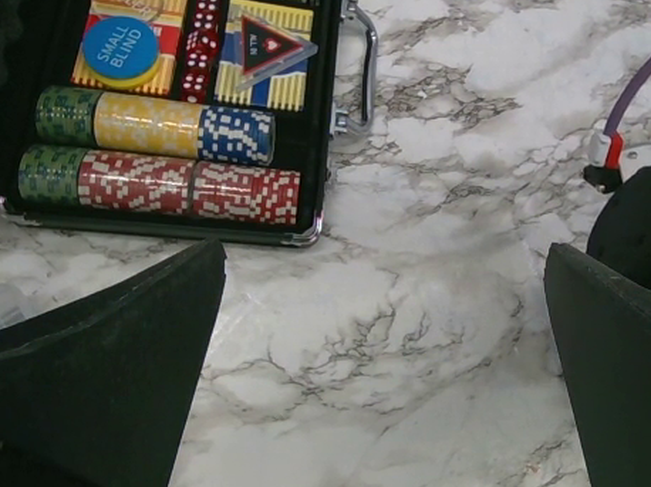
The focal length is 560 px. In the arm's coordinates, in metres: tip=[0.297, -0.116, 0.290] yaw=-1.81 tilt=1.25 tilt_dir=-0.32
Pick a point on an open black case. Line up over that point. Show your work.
Open black case: at (330, 53)
Going straight down, the gripper lands at: (312, 347)
Gap right in the picture: about -0.001 m
Gap up in the picture: about 0.222 m
Picture right, in the arm's axes = (cos(yaw), sin(yaw)) = (cos(-1.81), sin(-1.81)) = (-0.237, -0.972)
Picture up, in the arm's axes = (-sin(yaw), cos(yaw)) = (0.972, -0.237)
Move = gap right * picture right + gap up * picture up = -0.001 * (-0.237, -0.972) + 0.222 * (0.972, -0.237) = (0.216, -0.052) m
New position = tip + move = (0.297, -0.116) + (0.216, -0.052) = (0.513, -0.168) m
Length of the move = sqrt(0.216^2 + (-0.052)^2) = 0.222 m
Lined up before the move (within 0.02 m)? 0.222 >= 0.02, so no
